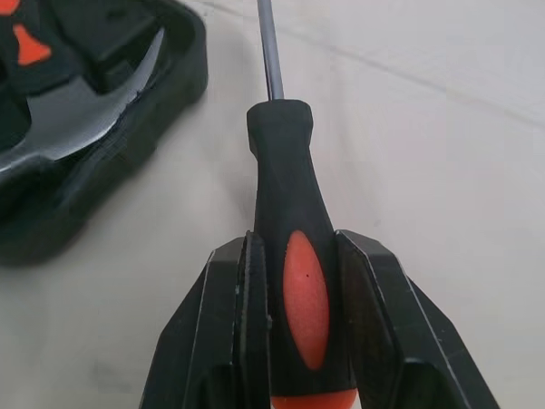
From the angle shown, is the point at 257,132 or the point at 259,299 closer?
the point at 259,299

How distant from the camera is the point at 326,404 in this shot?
0.261 feet

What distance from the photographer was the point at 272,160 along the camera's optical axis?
0.331 feet

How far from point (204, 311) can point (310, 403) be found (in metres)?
0.036

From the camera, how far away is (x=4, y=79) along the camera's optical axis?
0.137 metres

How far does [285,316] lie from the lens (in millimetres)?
82

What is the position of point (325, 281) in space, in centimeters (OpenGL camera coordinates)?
(1.2, -1.8, -8.6)

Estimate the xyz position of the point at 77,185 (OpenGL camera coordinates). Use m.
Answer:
(-0.071, 0.007, -0.130)

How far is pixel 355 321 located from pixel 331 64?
0.174 metres

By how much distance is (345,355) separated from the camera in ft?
0.269

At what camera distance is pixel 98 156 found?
134 mm

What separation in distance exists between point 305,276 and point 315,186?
0.027 m

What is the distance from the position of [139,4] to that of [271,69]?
9.7cm

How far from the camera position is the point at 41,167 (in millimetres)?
128

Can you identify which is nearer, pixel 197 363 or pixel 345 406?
pixel 197 363

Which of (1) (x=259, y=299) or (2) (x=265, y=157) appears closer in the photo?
(1) (x=259, y=299)

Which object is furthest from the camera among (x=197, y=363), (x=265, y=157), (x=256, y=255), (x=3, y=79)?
(x=3, y=79)

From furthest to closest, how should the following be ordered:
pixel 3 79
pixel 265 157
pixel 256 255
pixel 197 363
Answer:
pixel 3 79, pixel 265 157, pixel 256 255, pixel 197 363

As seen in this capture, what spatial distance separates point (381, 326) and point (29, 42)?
6.53 inches

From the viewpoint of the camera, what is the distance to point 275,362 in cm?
8.0

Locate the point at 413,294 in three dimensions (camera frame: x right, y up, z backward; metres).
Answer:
(0.026, -0.016, -0.066)

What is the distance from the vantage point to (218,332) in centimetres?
6.0
